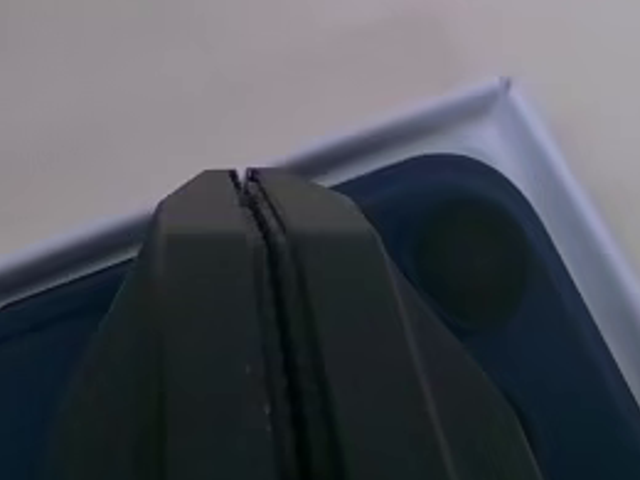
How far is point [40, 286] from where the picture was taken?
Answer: 115 millimeters
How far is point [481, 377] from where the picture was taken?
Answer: 75 millimeters
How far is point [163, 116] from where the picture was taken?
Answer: 123 millimeters
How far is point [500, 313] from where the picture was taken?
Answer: 116 millimeters
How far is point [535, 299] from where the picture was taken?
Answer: 118 millimeters
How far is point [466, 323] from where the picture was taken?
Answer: 114 millimeters
